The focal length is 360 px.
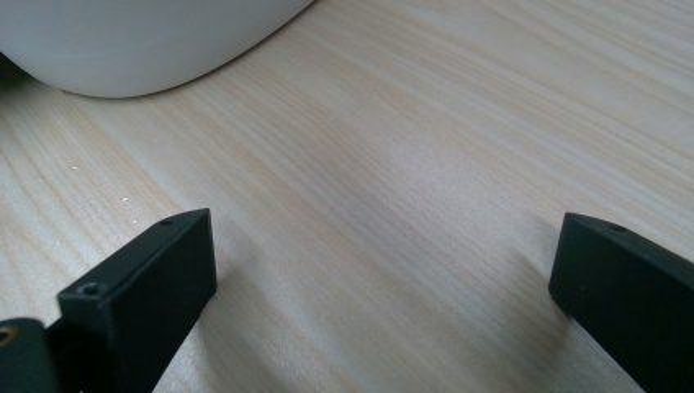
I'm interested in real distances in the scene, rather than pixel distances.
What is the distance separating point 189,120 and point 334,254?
7.1 cm

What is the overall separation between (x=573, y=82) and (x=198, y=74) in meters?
0.137

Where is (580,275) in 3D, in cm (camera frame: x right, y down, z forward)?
(5.1, 1.7, 7.7)

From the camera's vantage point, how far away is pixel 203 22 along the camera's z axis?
0.112 m

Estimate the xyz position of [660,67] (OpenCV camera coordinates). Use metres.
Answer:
(0.120, -0.049, 0.135)

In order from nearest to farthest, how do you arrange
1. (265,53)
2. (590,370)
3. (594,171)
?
(590,370), (594,171), (265,53)

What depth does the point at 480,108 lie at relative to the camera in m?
0.126

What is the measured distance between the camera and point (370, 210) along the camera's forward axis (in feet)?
0.354

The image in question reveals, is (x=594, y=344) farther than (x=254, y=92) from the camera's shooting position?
No

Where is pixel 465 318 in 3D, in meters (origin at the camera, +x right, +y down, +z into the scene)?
(0.032, 0.032, 0.094)

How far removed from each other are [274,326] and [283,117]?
0.227 ft

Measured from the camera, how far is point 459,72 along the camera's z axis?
0.134m

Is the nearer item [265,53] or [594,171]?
[594,171]

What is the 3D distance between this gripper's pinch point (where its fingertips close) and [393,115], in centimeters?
3.8

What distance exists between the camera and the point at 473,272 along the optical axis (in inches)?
3.91

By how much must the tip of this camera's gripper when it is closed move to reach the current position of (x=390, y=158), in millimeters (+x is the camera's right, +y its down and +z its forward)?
(6, -19, 4)

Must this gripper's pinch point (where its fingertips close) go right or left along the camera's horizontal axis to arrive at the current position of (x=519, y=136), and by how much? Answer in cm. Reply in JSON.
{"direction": "right", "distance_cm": 5.0}

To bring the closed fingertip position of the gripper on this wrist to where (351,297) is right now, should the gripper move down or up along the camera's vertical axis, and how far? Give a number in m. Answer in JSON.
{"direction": "down", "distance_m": 0.021}

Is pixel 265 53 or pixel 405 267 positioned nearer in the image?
pixel 405 267

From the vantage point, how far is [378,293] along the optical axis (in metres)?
0.097

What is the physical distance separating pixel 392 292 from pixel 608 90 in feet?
0.363

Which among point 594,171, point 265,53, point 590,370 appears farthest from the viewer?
point 265,53

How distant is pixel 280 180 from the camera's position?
113mm

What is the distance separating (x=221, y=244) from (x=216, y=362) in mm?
31

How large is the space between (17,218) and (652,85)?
219 millimetres

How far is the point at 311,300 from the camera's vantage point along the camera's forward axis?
0.096 m

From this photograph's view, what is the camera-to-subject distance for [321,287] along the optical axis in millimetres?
98
